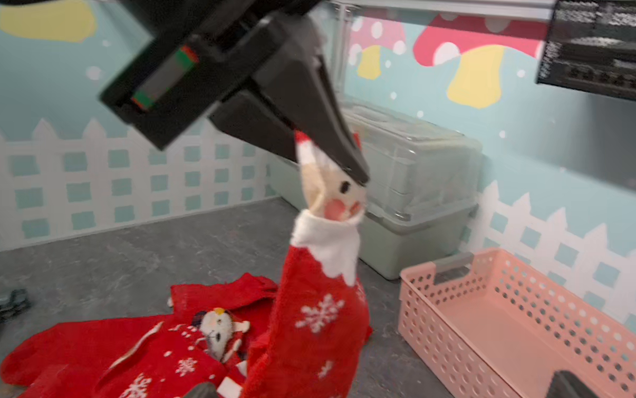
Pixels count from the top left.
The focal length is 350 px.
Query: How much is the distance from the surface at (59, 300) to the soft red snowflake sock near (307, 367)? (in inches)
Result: approximately 17.7 inches
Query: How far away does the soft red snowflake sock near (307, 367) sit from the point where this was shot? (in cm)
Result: approximately 16.6 centimeters
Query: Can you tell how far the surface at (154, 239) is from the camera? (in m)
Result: approximately 0.631 meters
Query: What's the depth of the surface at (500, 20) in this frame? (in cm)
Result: approximately 56.9 centimeters
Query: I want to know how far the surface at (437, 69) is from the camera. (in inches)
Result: approximately 26.7 inches
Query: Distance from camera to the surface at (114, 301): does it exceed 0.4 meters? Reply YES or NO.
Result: YES
